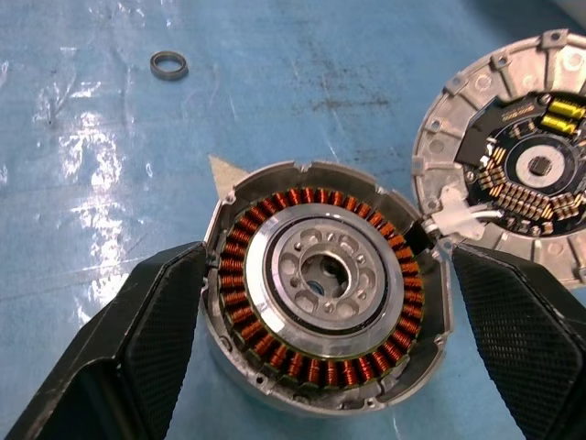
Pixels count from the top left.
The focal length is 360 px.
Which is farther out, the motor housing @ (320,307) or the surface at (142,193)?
The surface at (142,193)
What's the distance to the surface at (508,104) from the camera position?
12.5 centimeters
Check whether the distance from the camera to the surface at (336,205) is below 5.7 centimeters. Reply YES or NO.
NO
